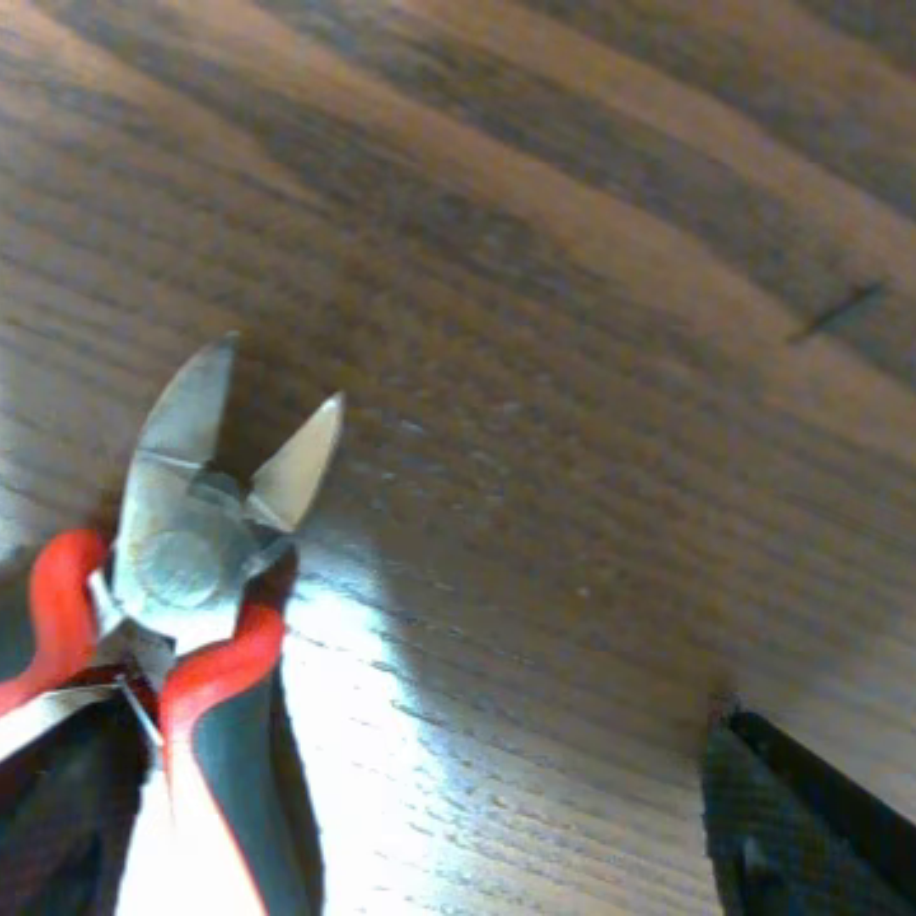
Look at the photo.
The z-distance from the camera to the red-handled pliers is 0.08 meters.
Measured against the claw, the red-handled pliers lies left.
